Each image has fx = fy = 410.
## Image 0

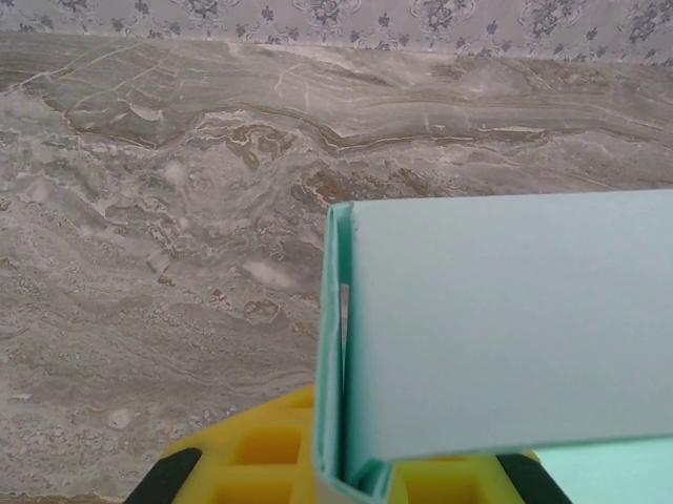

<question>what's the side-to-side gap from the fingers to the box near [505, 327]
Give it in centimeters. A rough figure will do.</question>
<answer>right: 2</answer>
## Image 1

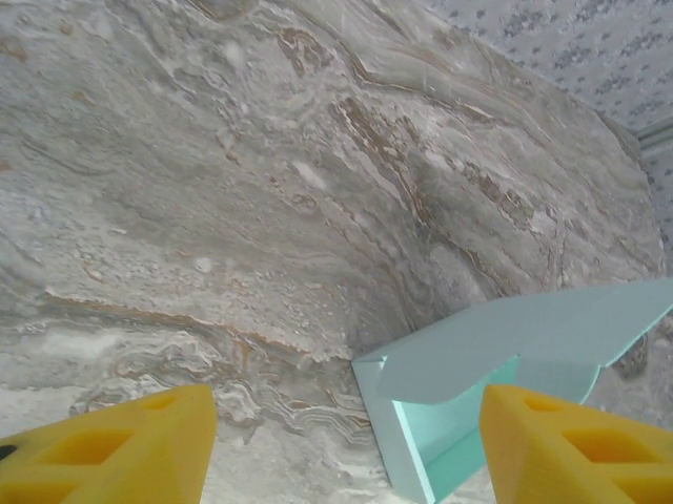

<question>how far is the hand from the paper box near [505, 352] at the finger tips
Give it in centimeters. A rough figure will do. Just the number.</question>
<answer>16</answer>
